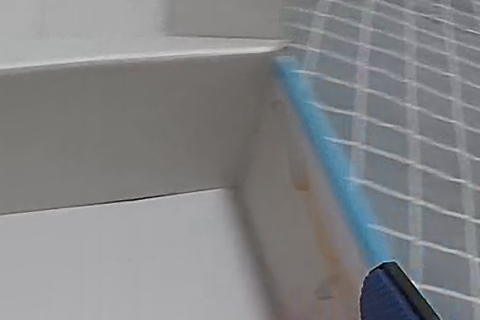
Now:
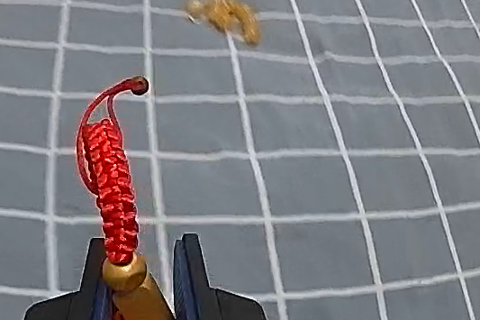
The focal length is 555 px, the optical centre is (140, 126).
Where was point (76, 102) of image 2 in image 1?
[429, 250]
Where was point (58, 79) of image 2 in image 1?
[419, 229]
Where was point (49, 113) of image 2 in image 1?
[412, 254]
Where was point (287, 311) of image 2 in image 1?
out of view
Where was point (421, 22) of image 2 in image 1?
out of view
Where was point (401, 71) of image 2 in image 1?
out of view
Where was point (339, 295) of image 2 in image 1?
out of view
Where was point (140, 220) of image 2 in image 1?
out of view
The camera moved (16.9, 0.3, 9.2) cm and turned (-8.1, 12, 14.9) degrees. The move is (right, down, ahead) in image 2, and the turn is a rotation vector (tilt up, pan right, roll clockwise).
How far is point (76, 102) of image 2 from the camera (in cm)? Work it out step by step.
In image 1: (429, 250)
Lens distortion: too large to triangulate
Estimated depth ~ 29.3 cm
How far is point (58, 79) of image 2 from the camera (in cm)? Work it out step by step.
In image 1: (419, 229)
Lens distortion: too large to triangulate
Estimated depth ~ 30.1 cm
